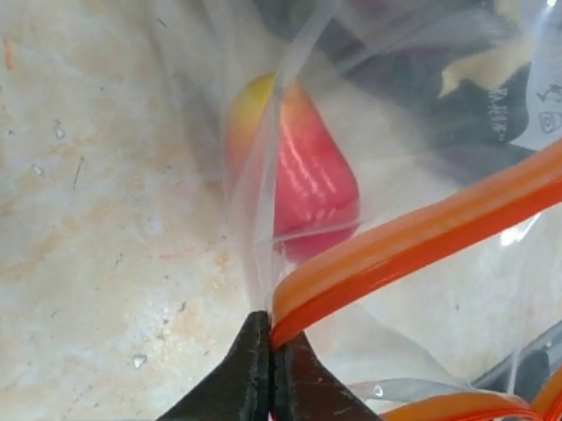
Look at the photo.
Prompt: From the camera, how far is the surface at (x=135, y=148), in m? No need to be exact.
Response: 0.34

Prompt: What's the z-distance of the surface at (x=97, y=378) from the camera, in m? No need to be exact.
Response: 0.33

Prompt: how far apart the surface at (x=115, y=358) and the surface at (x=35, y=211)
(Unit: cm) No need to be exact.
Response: 10

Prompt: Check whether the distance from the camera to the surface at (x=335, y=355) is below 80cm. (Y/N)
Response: Y

